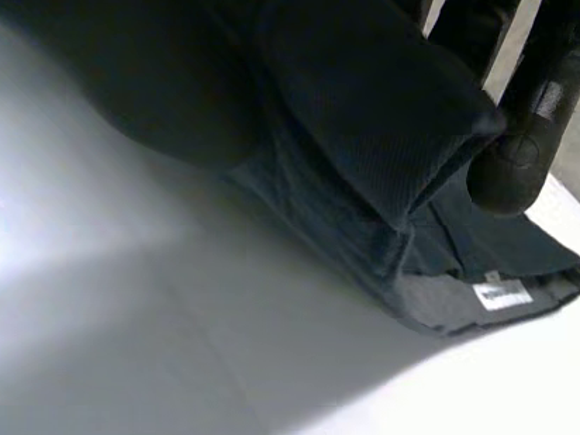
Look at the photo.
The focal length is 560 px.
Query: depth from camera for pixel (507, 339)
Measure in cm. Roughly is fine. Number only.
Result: 32
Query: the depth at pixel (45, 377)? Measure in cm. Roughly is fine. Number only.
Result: 17
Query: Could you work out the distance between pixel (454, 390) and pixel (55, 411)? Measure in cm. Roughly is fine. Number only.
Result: 18
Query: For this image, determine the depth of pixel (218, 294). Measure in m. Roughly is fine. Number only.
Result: 0.22
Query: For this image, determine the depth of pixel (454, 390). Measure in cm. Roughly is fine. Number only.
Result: 26
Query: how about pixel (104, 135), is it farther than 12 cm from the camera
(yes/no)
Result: yes
